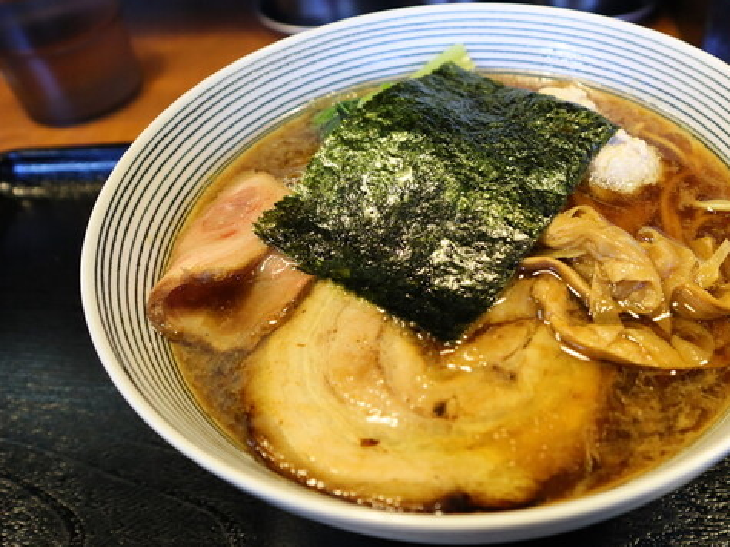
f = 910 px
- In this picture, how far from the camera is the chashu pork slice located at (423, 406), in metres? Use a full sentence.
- The distance from the camera to the chashu pork slice located at (423, 406) is 0.229 metres.
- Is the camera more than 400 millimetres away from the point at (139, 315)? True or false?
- false
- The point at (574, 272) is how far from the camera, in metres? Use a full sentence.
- Seen from the camera, the point at (574, 272) lies at a depth of 0.253 metres.
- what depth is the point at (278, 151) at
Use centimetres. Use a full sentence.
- In camera coordinates, the point at (278, 151) has a depth of 31.1 centimetres.
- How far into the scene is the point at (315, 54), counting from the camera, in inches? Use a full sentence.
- Seen from the camera, the point at (315, 54) lies at a depth of 12.8 inches.
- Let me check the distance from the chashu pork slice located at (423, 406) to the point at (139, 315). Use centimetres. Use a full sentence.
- The estimated distance from the point at (139, 315) to the chashu pork slice located at (423, 406) is 8.4 centimetres.
